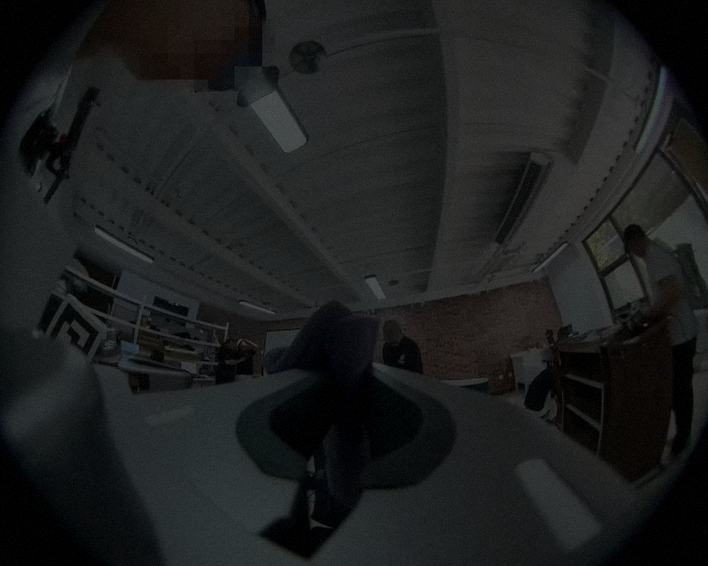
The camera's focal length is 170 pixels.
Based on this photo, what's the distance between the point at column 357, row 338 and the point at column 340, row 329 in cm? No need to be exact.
1cm.

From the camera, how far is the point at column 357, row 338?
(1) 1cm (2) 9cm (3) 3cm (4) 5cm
(2) 9cm

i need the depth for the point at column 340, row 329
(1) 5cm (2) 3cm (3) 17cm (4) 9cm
(4) 9cm

